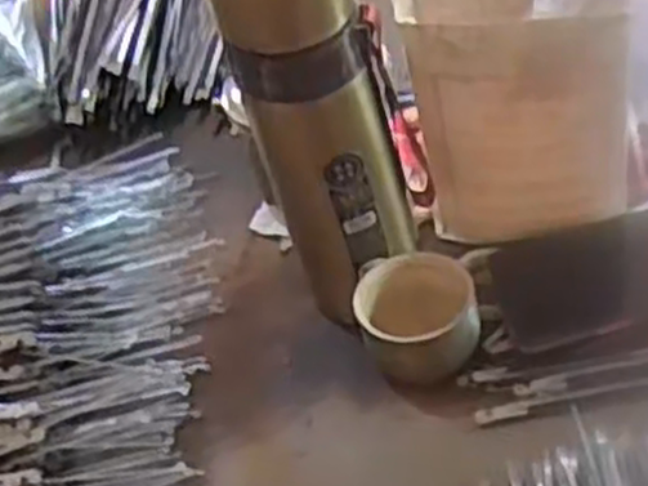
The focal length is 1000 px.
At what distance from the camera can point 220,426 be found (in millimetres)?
566

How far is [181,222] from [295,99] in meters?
0.185

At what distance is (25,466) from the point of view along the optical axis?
0.536 metres

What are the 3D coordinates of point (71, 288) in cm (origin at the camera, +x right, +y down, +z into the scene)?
(-13.5, 2.6, 60.4)

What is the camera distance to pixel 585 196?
1.837ft

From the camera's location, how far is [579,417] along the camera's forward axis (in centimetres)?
49.0

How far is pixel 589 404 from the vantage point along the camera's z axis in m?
0.503

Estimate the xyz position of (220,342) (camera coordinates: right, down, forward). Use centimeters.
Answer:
(-5.6, 5.8, 60.4)

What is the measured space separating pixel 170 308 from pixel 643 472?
0.294 m

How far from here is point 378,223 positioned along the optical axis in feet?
1.785

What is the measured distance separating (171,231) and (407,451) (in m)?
0.216

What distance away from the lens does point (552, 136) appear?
53.2 cm

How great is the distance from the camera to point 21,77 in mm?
761

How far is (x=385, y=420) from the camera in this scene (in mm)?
544

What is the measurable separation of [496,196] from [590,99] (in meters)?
0.085

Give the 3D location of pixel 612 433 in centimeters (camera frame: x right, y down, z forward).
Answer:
(14.2, 9.5, 47.8)
